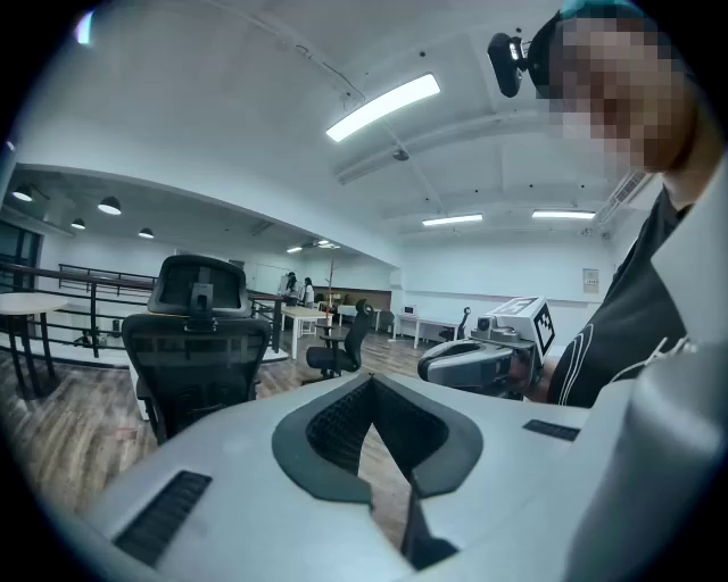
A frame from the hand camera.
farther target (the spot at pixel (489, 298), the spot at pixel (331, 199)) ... The spot at pixel (489, 298)
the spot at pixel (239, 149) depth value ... 1.73 meters
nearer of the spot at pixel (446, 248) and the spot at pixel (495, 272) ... The spot at pixel (495, 272)
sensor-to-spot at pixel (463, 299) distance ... 4.04 meters
